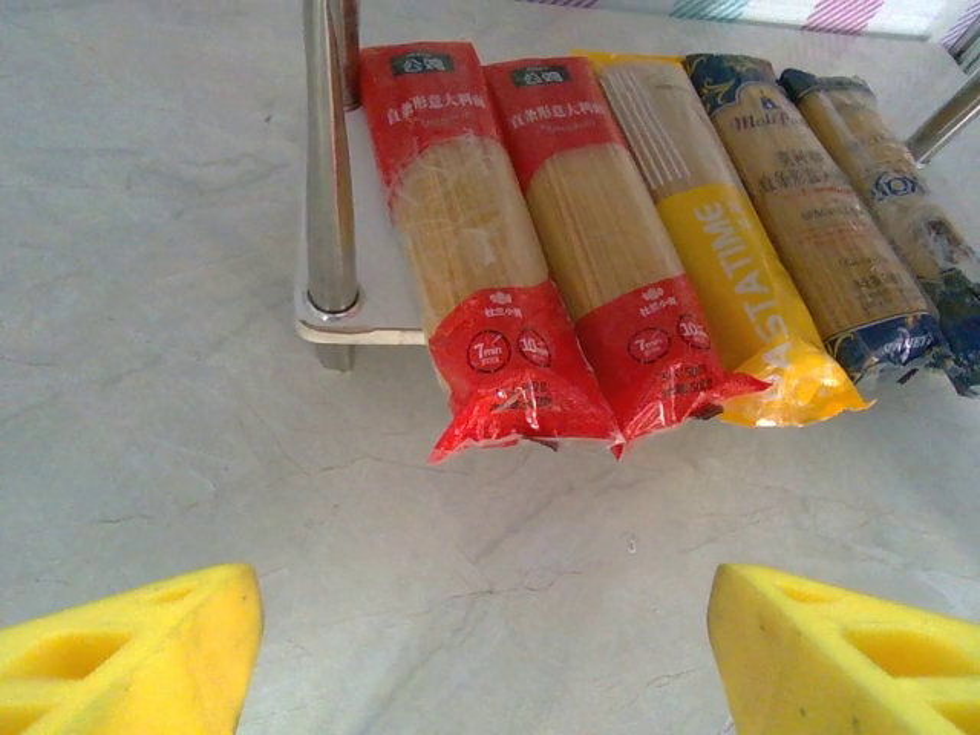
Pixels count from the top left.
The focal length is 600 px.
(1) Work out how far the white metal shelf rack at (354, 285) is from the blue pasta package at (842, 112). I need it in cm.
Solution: 38.5 centimetres
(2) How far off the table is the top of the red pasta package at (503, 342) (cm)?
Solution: 11.2 centimetres
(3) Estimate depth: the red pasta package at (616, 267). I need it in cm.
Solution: 31.4 centimetres
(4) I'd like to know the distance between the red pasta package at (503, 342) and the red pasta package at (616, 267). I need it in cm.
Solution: 8.8 centimetres
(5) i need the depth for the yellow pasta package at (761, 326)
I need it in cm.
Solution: 31.2 centimetres
